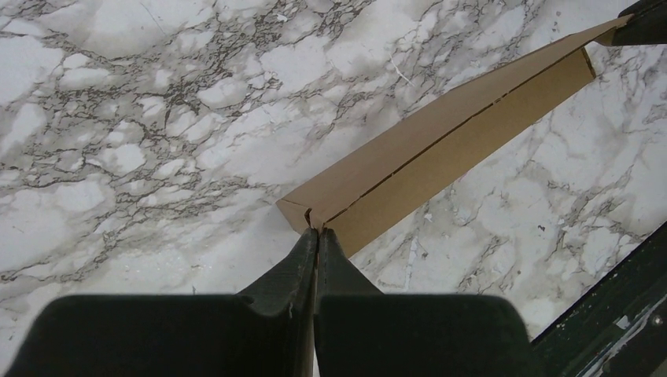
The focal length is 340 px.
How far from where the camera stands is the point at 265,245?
0.289 m

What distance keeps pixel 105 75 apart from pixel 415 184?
0.824ft

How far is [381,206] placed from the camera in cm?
17.2

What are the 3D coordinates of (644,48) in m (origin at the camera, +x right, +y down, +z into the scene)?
(0.355, -0.167, 0.390)

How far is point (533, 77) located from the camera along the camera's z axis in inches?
7.53

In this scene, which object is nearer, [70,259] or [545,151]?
[70,259]

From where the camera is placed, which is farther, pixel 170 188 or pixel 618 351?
pixel 618 351

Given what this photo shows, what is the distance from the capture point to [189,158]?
0.904 feet

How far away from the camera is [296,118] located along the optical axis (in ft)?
0.970

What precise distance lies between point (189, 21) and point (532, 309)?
425 mm

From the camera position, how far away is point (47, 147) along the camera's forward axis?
0.827 ft

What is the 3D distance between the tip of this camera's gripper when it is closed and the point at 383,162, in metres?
0.072

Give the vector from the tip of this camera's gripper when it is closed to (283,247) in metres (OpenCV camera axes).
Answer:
(-0.038, 0.029, 0.143)

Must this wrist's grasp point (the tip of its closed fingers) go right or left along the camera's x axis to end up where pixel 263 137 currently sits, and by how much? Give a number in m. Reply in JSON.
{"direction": "left", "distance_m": 0.055}

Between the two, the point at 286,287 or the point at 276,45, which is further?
the point at 276,45

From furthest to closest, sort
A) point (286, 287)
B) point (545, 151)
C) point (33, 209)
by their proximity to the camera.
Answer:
point (545, 151)
point (33, 209)
point (286, 287)

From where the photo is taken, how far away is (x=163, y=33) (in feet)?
0.890

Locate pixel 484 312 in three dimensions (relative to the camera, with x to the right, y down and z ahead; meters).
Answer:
(0.015, 0.012, 0.033)

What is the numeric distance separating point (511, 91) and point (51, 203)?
1.062 feet

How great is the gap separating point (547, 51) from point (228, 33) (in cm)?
24.0

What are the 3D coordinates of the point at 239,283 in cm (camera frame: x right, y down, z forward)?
(-8.1, 7.6, 28.4)

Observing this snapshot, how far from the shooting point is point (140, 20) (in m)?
0.268

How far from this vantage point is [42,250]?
251mm

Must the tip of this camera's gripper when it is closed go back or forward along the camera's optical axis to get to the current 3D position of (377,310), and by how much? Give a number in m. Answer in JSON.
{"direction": "back", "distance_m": 0.116}

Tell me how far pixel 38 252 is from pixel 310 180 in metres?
0.211

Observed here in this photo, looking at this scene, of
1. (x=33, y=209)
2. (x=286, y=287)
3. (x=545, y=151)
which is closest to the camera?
(x=286, y=287)

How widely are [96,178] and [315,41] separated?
0.690 feet
